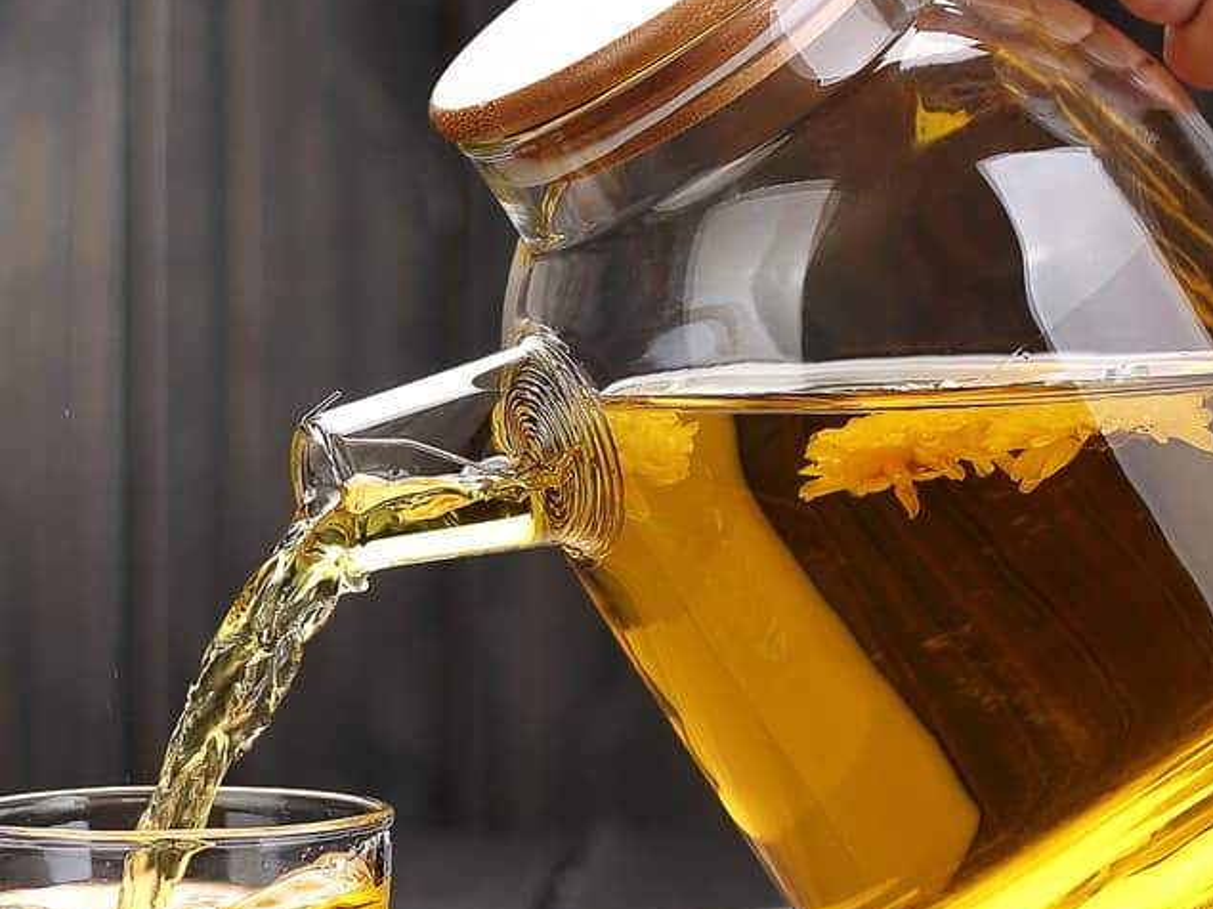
> I'm curious how wide the glass spout at (465, 463) is.
2.9 cm
> real length of the glass spout at (465, 463)?
5.1 cm
> What's the length of the vector from the glass teapot at (935, 430) to the glass spout at (465, 463)?
7.9 cm
